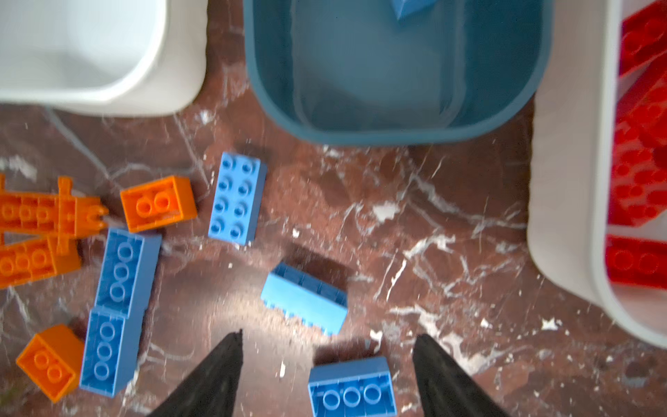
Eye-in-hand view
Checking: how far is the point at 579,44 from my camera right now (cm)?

14.5 centimeters

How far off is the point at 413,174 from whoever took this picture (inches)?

7.6 inches

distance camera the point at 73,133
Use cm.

21.5 centimeters

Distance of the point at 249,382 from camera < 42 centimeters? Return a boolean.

true

